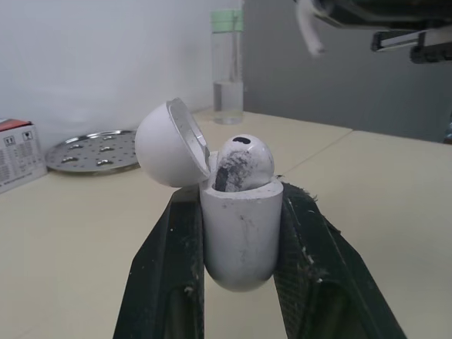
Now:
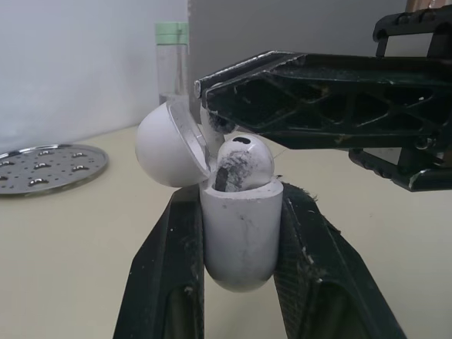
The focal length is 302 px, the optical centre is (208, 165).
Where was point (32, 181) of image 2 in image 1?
[99, 162]
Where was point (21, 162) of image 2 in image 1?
[88, 145]
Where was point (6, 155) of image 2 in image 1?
[76, 139]
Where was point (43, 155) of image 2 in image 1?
[107, 139]
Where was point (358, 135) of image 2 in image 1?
moved
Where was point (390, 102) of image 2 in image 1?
moved
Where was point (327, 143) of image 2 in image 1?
moved
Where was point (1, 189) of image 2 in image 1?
[73, 168]
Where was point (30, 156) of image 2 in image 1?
[96, 140]
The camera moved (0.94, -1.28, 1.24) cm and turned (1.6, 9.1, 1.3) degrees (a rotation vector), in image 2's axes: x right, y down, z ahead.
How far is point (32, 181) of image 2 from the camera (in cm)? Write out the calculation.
In image 1: (99, 162)
Lens distortion: small
Corrected for the turn = (99, 162) rotated by (-1.6, -9.1, -1.3) degrees = (41, 174)
Shift in x = 41 - 32 = 9 px, too small to triangulate
Depth by eye: about 49.1 cm
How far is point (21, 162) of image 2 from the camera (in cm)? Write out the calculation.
In image 1: (88, 145)
Lens distortion: small
Corrected for the turn = (88, 145) rotated by (-1.6, -9.1, -1.3) degrees = (28, 156)
Shift in x = 28 - 21 = 7 px, too small to triangulate
Depth by eye: about 57.1 cm
